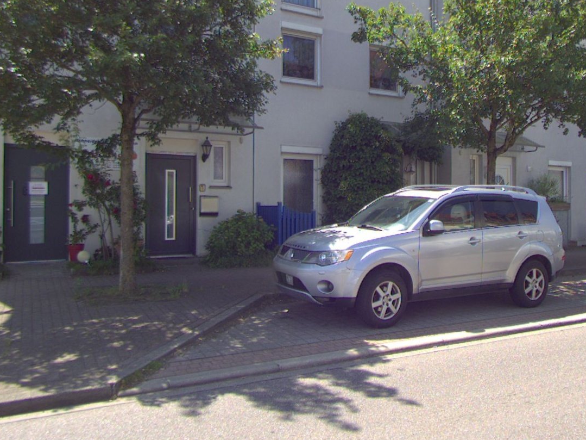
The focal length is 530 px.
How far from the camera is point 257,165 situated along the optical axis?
1204 centimetres

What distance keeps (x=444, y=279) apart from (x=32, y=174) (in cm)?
774

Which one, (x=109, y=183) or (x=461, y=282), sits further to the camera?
(x=109, y=183)

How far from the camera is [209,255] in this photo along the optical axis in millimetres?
10640

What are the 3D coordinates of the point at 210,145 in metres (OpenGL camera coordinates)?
(-1.77, 1.56, -11.75)

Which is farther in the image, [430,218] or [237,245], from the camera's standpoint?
[237,245]

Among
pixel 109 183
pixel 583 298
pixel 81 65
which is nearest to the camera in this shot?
pixel 81 65

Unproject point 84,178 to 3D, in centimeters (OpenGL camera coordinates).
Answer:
(-356, 69, -953)

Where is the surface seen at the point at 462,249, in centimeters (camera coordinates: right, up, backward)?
(224, -38, -693)

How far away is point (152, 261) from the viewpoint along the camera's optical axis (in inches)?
393

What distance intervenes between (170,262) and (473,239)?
5.80 meters

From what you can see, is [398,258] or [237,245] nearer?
[398,258]

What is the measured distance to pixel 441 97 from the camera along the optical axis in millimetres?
9668

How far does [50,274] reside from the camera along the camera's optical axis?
895 centimetres

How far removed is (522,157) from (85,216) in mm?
11607

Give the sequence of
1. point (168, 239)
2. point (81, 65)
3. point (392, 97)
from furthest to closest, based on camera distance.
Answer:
point (392, 97) > point (168, 239) > point (81, 65)

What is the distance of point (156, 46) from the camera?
5952 mm

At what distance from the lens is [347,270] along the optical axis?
6176mm

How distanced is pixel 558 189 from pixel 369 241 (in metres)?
12.1

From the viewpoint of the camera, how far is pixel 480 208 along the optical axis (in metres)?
7.68

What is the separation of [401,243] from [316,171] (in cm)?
653

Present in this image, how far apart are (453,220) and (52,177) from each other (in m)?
7.43

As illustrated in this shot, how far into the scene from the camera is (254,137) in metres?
12.0
